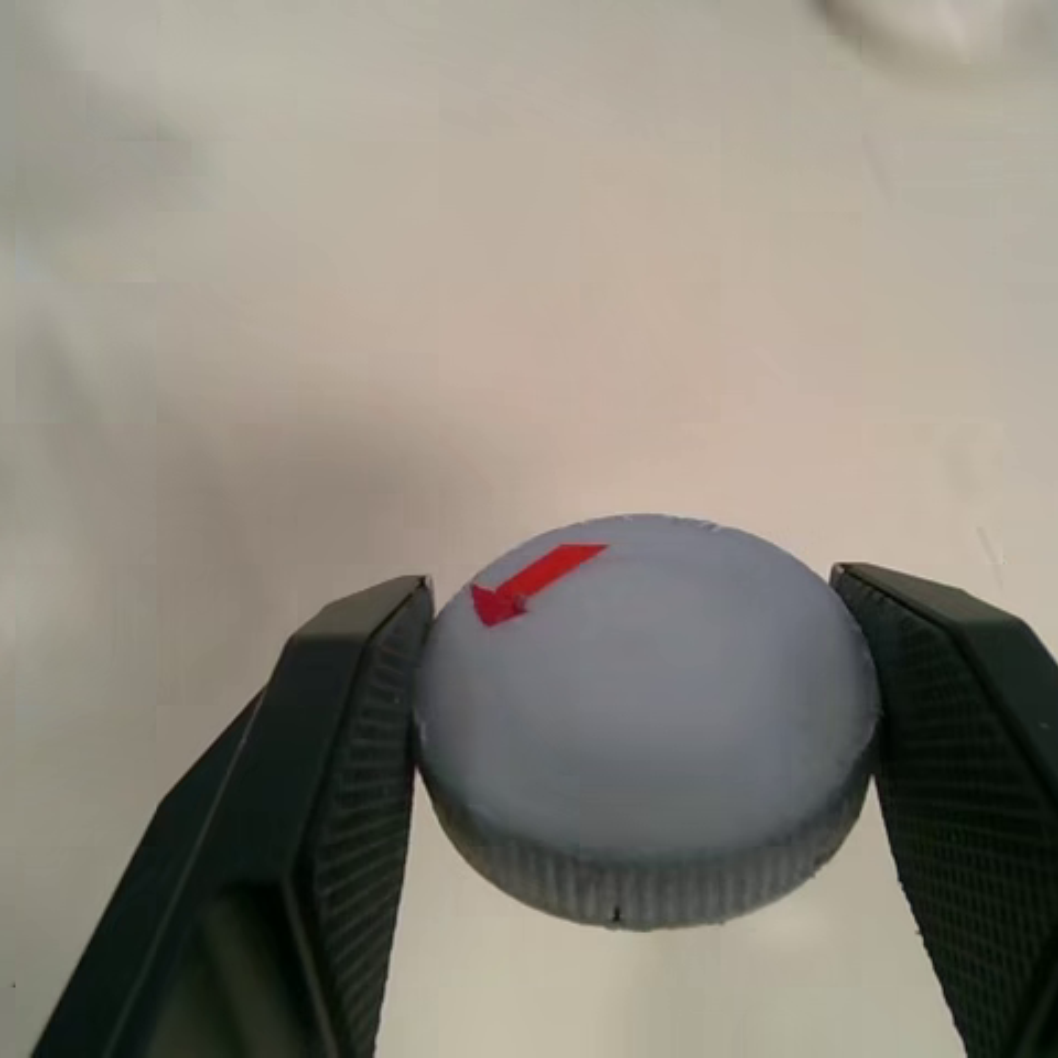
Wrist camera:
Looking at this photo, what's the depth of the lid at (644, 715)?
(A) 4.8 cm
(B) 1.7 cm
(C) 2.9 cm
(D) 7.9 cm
D
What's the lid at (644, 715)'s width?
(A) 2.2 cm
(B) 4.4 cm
B
